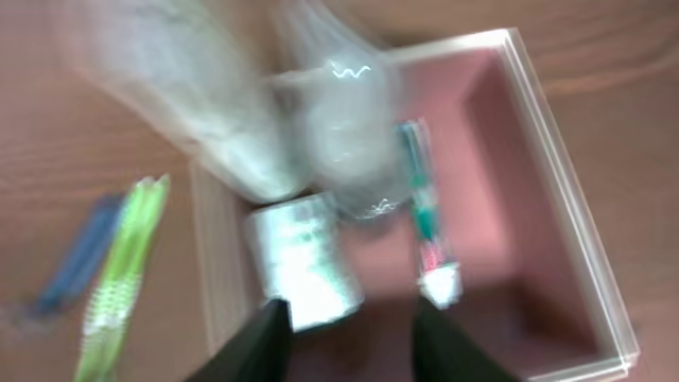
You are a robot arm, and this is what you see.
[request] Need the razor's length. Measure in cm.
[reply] 10.8 cm
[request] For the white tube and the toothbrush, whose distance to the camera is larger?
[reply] The toothbrush
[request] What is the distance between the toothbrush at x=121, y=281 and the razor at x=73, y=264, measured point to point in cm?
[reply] 4.6 cm
